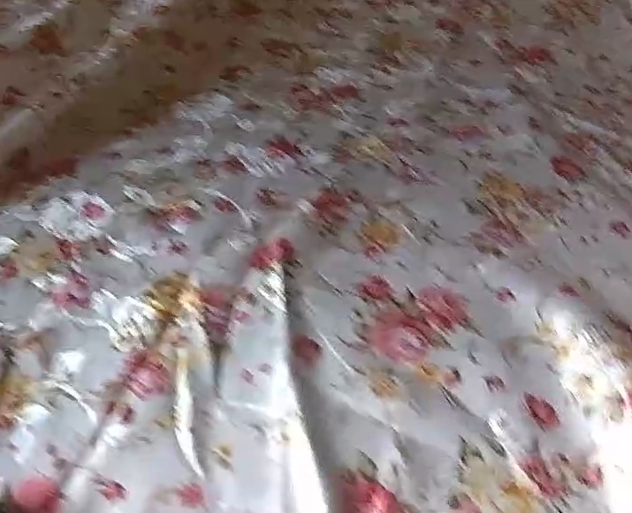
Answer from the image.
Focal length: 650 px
Input: Would you say the point at (x=511, y=244) or the point at (x=64, y=470) is farther from the camera?
Output: The point at (x=511, y=244).
Input: If I'm looking through this camera, how far away is the point at (x=373, y=124)?
Output: About 44.2 cm.
Input: Tell me the distance from the camera to the point at (x=36, y=50).
Output: About 43.3 cm.
Input: Depth-wise, how much farther is the point at (x=418, y=183) than the point at (x=334, y=313)?
Output: About 8.9 cm.
Input: need distance the point at (x=334, y=313) to the point at (x=418, y=183)
Output: About 12.4 cm.
Input: depth from camera for the point at (x=472, y=338)
Output: About 28.8 cm.
